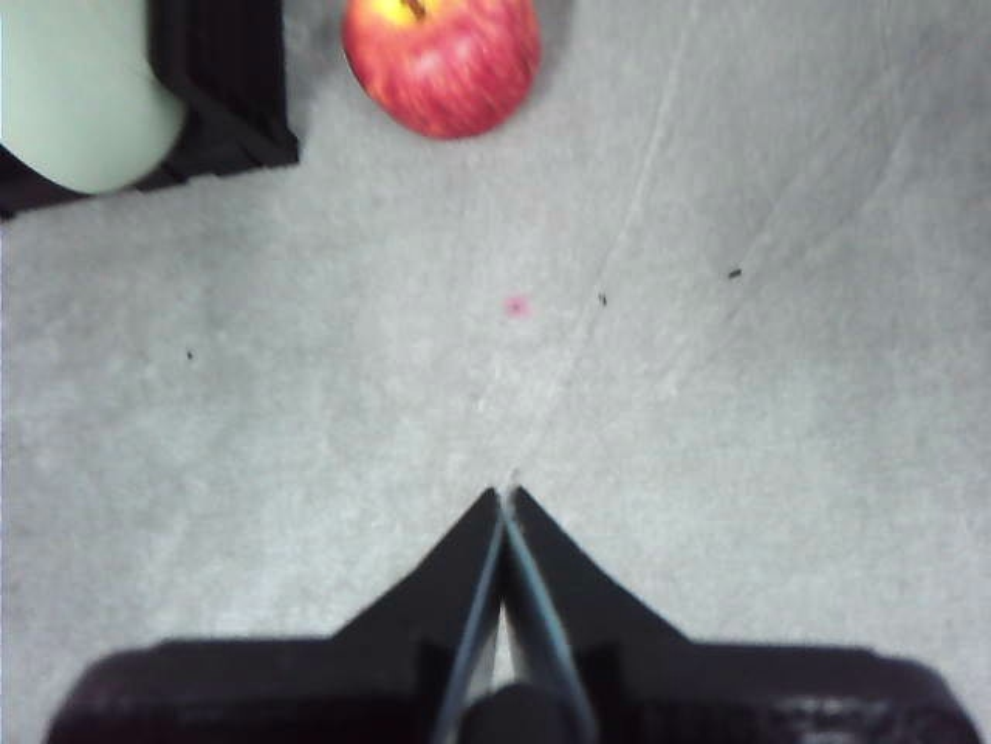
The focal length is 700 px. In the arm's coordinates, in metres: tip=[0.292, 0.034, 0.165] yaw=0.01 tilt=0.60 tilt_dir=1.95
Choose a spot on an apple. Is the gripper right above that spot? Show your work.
Apple: at (449, 65)
Going straight down, the gripper lands at: (597, 502)
Gap right in the picture ~ -0.044 m
Gap up in the picture ~ 0.158 m
Picture right, in the arm's axes = (cos(yaw), sin(yaw)) = (cos(0.01), sin(0.01)) = (1.000, 0.010)
Picture up, in the arm's axes = (-sin(yaw), cos(yaw)) = (-0.010, 1.000)
Move = gap right * picture right + gap up * picture up = -0.044 * (1.000, 0.010) + 0.158 * (-0.010, 1.000) = (-0.046, 0.158) m
Goal = tip + move = (0.292, 0.034) + (-0.046, 0.158) = (0.246, 0.192) m
Length of the move = sqrt((-0.046)**2 + 0.158**2) = 0.165 m
Lined up (within 0.02 m)? 0.165 >= 0.02, so no
